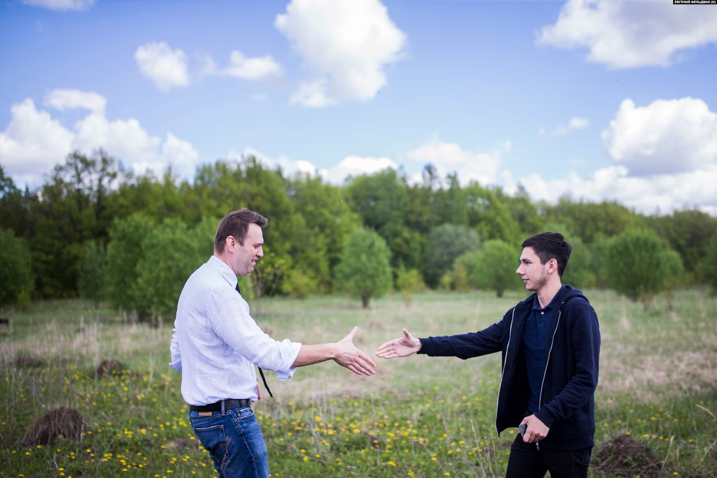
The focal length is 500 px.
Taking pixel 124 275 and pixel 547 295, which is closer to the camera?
pixel 547 295

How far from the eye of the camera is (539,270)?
359 centimetres

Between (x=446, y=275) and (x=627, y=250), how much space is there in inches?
983

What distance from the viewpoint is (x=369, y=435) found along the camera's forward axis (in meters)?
6.61

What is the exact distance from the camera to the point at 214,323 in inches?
114

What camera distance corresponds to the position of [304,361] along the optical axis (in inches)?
116

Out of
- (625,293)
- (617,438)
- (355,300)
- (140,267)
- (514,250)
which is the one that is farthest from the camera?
(514,250)

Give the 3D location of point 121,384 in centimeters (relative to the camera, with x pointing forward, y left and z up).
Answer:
(926, 435, -267)

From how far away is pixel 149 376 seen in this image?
9914 millimetres

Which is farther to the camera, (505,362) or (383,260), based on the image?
(383,260)

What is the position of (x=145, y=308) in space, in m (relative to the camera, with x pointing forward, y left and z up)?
(21.34, 9.03, -2.93)

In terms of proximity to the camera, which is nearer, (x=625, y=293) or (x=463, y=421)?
(x=463, y=421)

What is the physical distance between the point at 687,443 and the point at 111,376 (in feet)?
31.3

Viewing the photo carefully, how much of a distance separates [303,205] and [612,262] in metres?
29.0

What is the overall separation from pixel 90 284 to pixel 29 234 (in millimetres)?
10908

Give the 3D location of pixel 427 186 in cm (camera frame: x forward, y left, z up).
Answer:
(6469, -883, 676)

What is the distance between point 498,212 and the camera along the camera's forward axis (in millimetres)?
65688

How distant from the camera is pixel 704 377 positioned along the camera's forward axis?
9633 millimetres

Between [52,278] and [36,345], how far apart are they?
24.6m

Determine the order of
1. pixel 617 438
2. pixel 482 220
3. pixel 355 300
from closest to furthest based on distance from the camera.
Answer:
pixel 617 438 → pixel 355 300 → pixel 482 220

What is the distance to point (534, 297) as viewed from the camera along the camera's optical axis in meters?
3.76

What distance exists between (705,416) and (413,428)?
4.35 metres

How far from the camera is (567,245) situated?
3.62 metres
